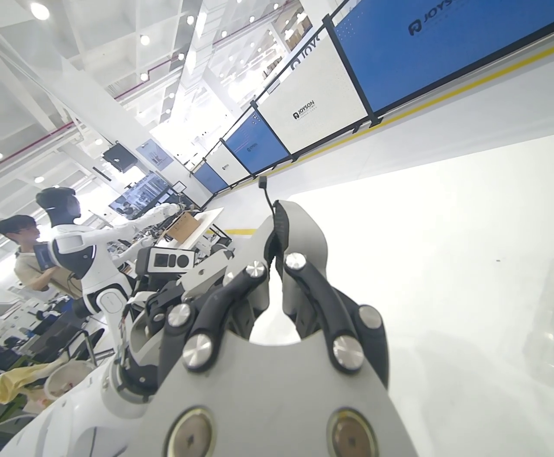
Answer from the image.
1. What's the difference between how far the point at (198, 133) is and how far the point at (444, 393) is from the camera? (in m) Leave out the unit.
5.09
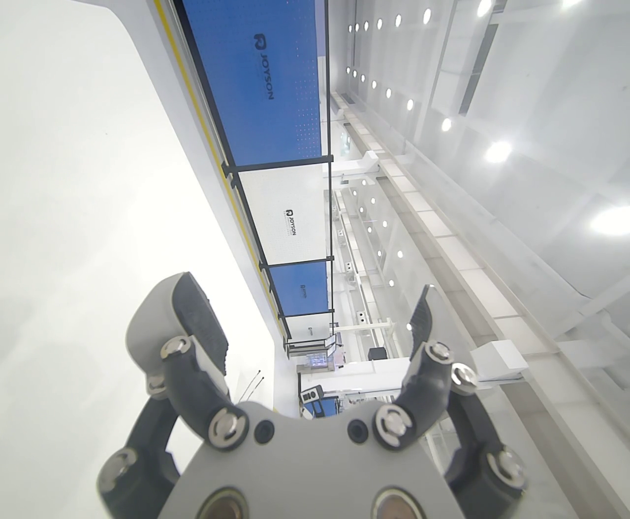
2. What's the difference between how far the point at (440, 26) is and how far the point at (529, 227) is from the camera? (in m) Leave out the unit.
0.63
